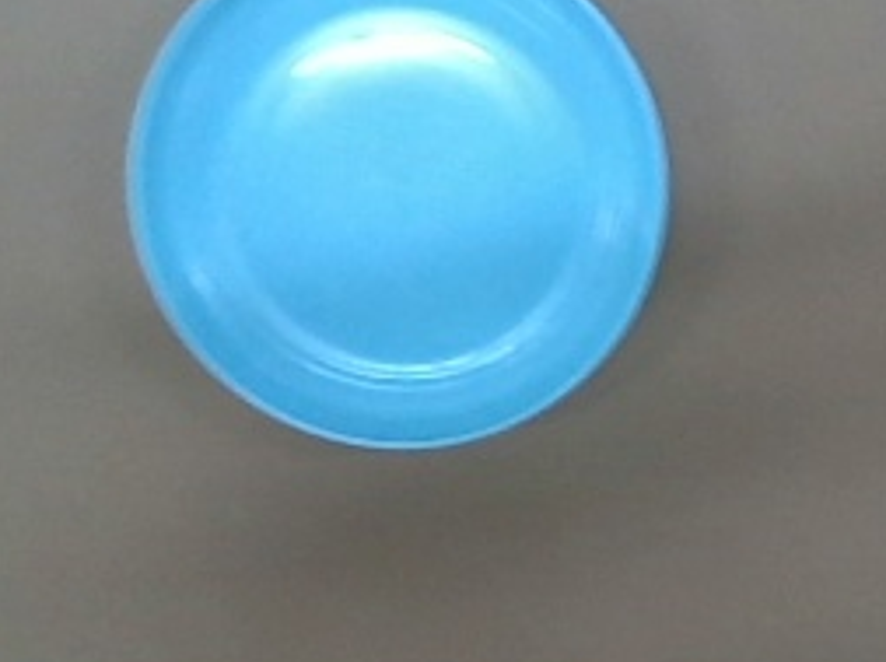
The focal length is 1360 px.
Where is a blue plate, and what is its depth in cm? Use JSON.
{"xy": [400, 187], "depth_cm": 52.4}
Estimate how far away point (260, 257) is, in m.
0.528
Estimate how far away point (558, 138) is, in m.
0.519
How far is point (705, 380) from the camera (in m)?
0.550
